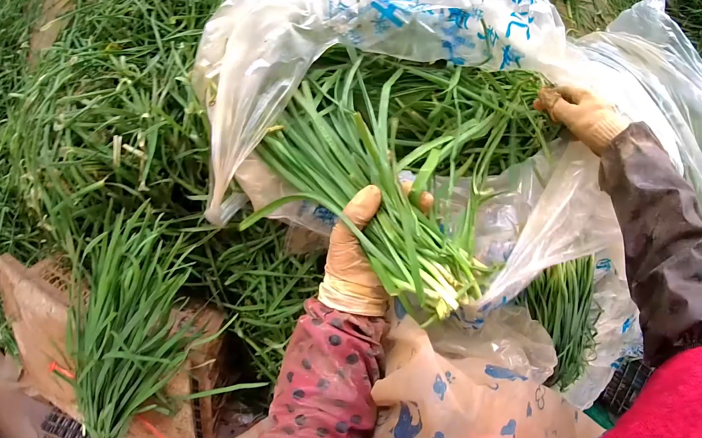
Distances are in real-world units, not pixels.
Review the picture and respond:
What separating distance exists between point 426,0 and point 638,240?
0.368 m

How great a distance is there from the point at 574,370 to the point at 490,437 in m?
0.483

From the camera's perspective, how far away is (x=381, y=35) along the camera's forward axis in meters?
0.344

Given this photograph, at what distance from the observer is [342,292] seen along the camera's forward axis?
285 millimetres

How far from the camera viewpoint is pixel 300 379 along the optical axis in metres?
0.263

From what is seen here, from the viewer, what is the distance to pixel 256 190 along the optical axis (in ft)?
1.074

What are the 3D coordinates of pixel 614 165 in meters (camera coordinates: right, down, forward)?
(0.267, -0.055, 0.231)

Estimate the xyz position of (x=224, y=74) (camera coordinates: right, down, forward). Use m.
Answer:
(-0.136, -0.148, 0.281)

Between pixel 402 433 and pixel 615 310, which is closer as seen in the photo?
pixel 402 433

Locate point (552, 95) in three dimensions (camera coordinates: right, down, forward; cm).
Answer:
(23.7, -14.9, 29.3)

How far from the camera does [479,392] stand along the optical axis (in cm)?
19.3

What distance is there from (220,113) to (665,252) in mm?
461

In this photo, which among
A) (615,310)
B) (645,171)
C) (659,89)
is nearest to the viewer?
(645,171)

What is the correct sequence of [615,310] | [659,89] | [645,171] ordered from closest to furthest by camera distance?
[645,171] < [659,89] < [615,310]

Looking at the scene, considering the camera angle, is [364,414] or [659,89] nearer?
[364,414]

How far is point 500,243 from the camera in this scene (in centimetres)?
33.6

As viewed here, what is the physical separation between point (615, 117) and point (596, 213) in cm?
13.0

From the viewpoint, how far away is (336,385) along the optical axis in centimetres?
25.2

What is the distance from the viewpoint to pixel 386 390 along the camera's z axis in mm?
240

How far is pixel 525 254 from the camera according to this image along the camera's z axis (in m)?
0.272

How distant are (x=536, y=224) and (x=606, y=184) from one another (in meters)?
0.097

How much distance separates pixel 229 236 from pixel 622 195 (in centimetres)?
52.3
